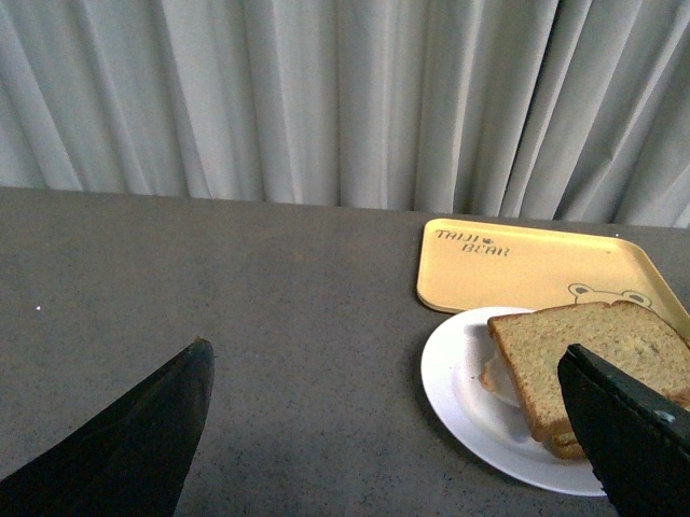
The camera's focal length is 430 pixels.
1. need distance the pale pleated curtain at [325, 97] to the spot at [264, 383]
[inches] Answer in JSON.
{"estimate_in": 17.7}
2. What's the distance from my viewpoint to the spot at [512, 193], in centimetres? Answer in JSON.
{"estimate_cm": 69.1}
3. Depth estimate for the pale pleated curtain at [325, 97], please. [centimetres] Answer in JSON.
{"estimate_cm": 65.7}
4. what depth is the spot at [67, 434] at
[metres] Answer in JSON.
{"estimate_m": 0.356}
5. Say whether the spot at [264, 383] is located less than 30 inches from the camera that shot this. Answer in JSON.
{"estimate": true}
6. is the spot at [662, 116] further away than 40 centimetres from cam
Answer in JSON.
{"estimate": true}
